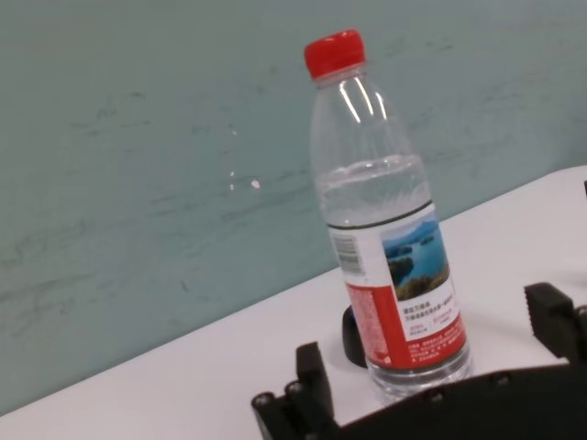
Which is the far one, the surface at (258, 209) or the surface at (337, 137)?
the surface at (258, 209)
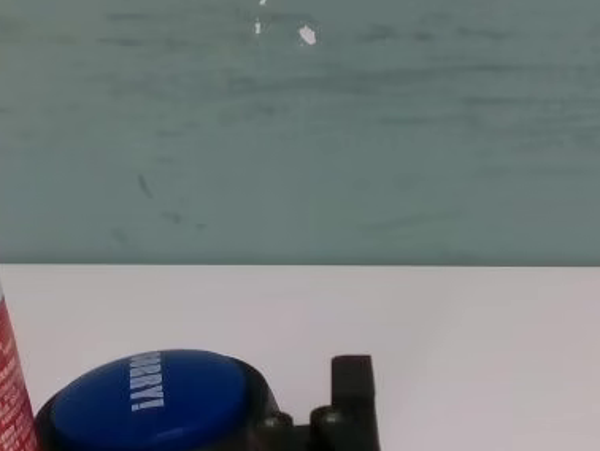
Which is the far one, the surface at (3, 123) or the surface at (443, 148)?
the surface at (3, 123)
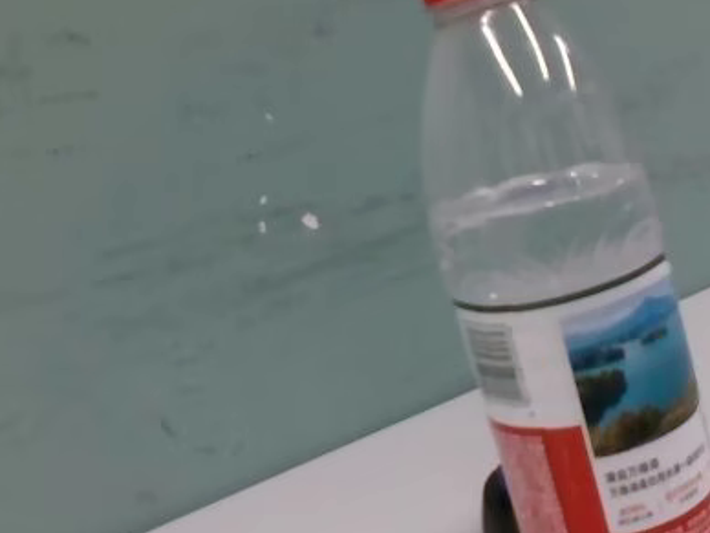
Which is the far one, the surface at (484, 43) or the surface at (282, 451)?
the surface at (282, 451)
